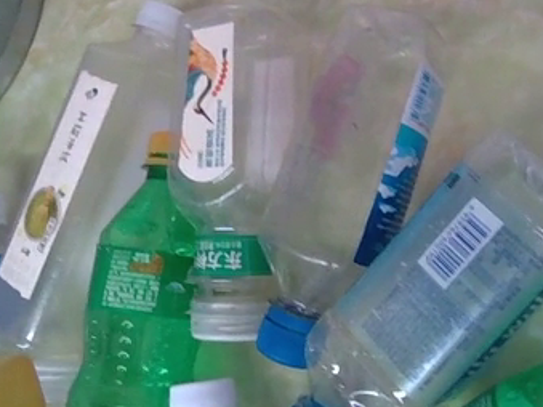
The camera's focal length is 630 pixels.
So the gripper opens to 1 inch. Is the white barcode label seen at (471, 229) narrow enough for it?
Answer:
Yep
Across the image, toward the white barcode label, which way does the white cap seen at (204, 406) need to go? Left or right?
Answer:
Right
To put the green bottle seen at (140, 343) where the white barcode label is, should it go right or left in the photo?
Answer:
Right
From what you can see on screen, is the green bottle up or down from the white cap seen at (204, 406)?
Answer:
Up
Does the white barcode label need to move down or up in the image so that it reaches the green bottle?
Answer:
Down
